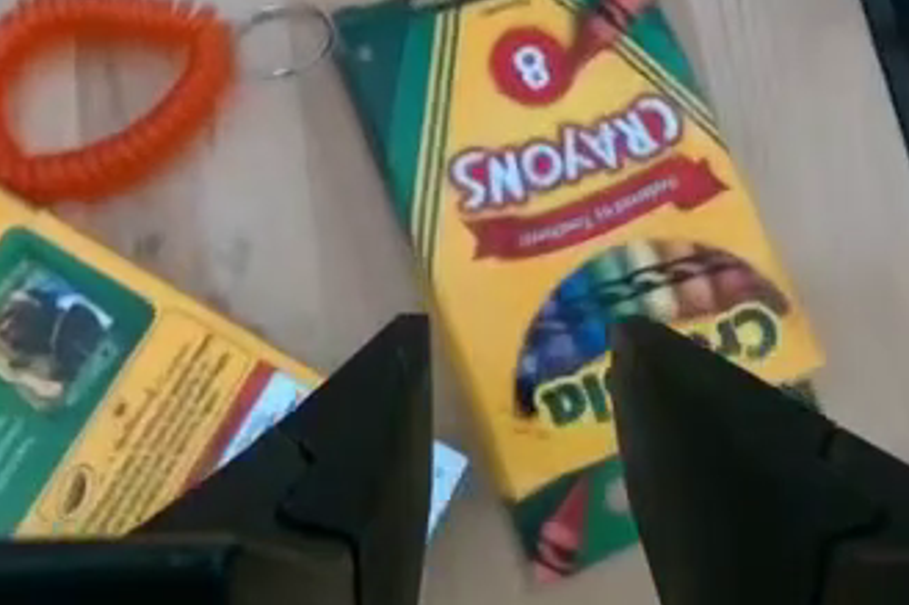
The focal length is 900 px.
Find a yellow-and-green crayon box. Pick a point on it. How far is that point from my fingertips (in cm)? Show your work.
Where the fingertips would meet: at (517, 345), depth ≈ 11.0 cm
Yellow-and-green crayon box: at (573, 205), depth ≈ 17.9 cm
Forward = object depth - fingertip depth = 17.9 - 11.0 = 6.9 cm
Right of the fingertips ≈ 1.7 cm
Down from the fingertips ≈ -1.6 cm
Distance = sqrt(forward^2 + right^2 + down^2) = sqrt(6.9^2 + 1.7^2 + (-1.6)^2) = 7.3 cm
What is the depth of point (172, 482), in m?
0.160
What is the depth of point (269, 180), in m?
0.189
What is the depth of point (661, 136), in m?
0.187
